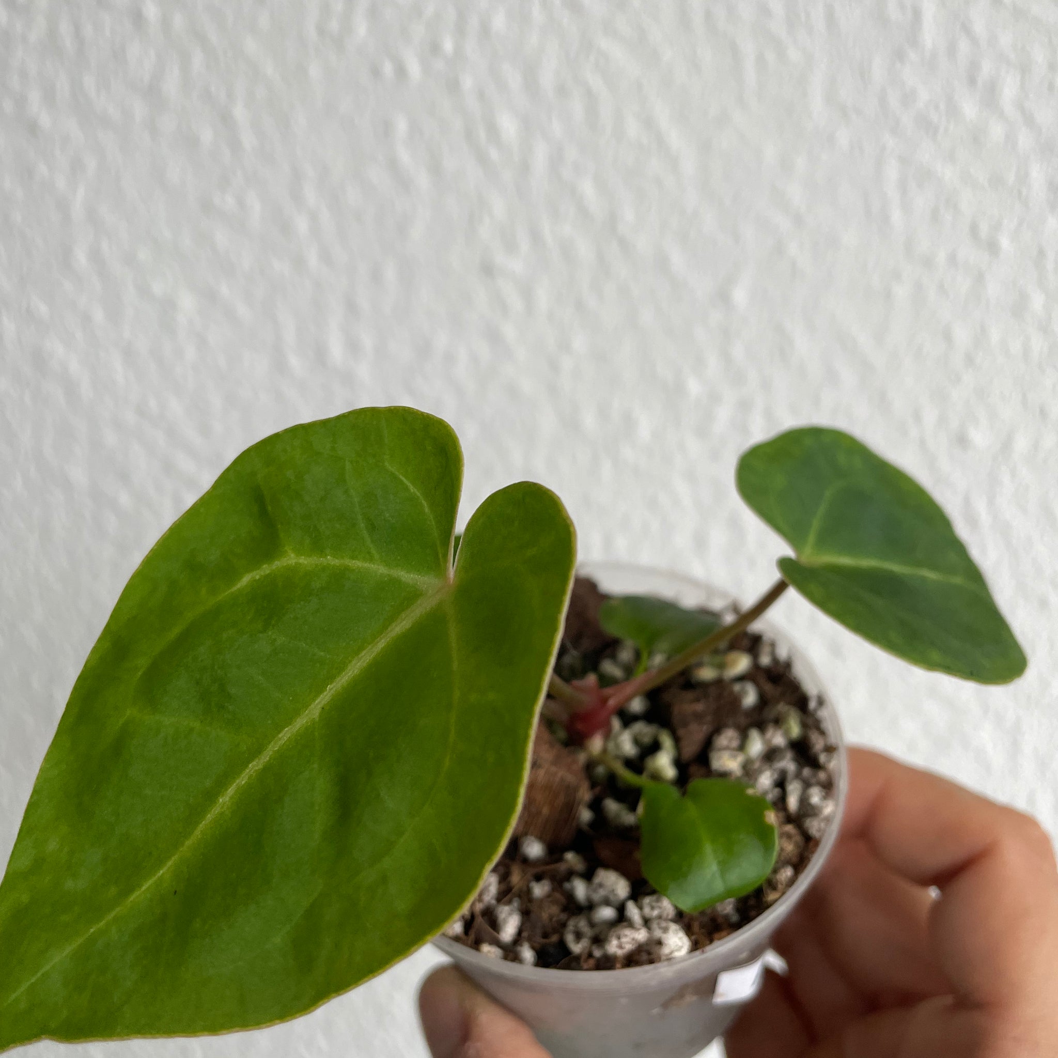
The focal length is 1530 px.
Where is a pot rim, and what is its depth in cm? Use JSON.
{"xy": [761, 919], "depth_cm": 24.9}
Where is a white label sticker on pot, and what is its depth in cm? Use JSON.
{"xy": [745, 980], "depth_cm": 27.7}
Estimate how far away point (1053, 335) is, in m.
0.33
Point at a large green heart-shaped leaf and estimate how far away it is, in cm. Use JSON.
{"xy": [877, 554], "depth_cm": 26.3}
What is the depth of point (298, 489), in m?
0.22
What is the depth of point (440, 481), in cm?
22.0
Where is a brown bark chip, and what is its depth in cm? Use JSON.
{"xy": [553, 792], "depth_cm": 25.7}
